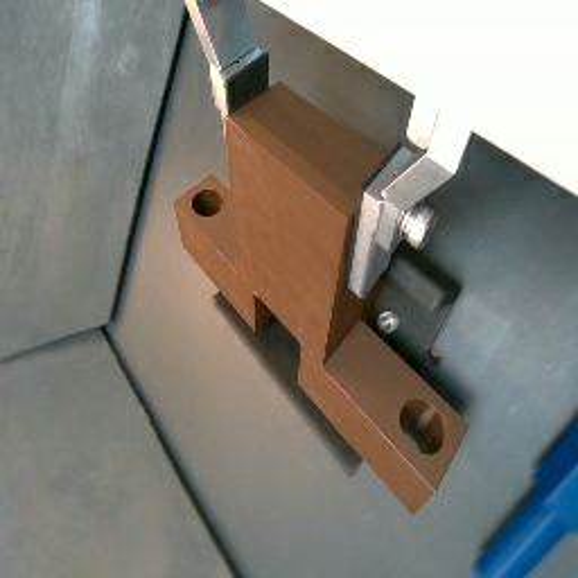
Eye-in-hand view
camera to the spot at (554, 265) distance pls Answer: Maybe 6.1 in.
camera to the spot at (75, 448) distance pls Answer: Maybe 13.1 in.
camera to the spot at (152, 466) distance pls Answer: Maybe 12.6 in.
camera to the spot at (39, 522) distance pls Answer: Maybe 12.1 in.
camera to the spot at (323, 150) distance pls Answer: Maybe 5.0 in.
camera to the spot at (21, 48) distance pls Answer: Maybe 11.5 in.
